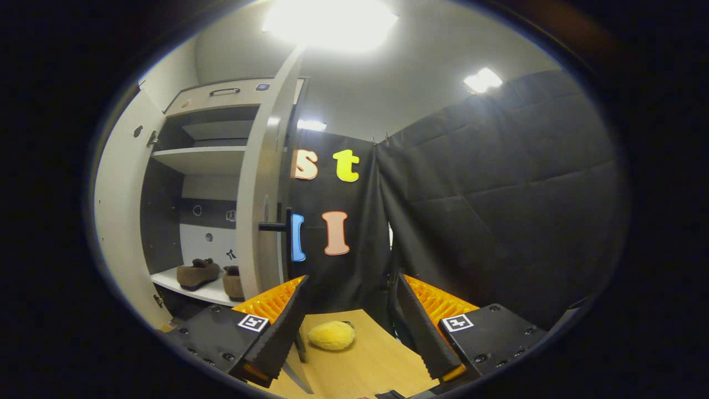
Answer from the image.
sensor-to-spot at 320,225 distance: 109 centimetres
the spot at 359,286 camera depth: 110 centimetres
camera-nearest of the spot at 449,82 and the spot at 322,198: The spot at 322,198
